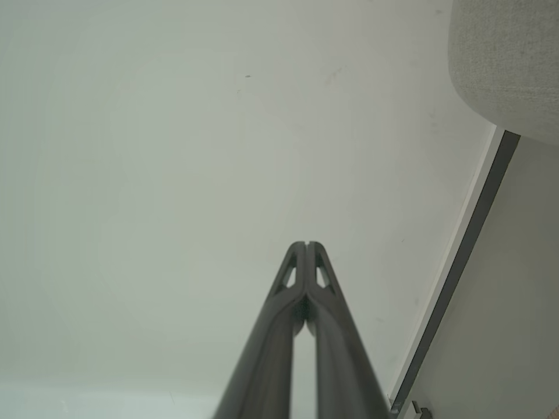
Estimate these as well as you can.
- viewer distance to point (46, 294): 805 mm
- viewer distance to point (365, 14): 520 mm
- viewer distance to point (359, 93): 571 mm
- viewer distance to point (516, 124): 268 mm
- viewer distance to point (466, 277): 716 mm
